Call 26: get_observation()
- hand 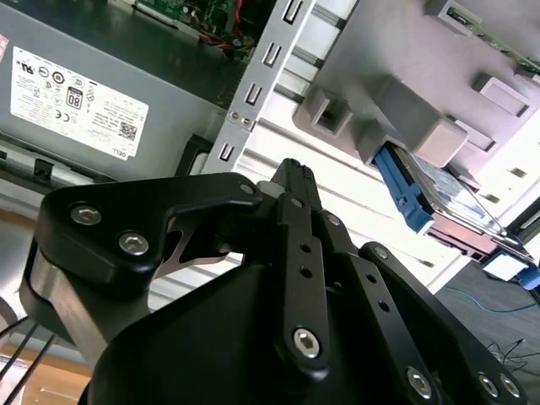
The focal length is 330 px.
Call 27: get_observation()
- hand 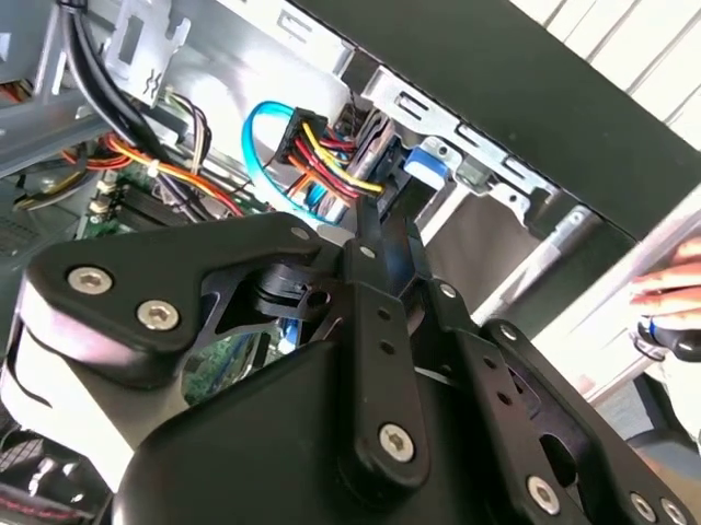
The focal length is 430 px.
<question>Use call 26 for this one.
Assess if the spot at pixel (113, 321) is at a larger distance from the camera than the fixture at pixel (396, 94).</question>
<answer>no</answer>
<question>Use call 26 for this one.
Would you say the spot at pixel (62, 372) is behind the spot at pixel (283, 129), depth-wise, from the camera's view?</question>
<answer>yes</answer>
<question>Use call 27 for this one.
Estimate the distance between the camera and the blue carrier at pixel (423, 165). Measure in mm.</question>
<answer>around 168mm</answer>
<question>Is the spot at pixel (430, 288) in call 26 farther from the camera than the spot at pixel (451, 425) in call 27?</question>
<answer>yes</answer>
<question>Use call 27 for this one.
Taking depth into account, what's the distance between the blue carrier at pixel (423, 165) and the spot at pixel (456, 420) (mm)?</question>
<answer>around 109mm</answer>
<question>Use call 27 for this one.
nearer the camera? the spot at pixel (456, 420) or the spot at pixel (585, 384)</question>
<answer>the spot at pixel (456, 420)</answer>
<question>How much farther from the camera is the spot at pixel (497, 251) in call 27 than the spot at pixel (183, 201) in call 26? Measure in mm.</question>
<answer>144mm</answer>
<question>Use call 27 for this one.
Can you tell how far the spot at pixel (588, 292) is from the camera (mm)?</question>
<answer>around 178mm</answer>
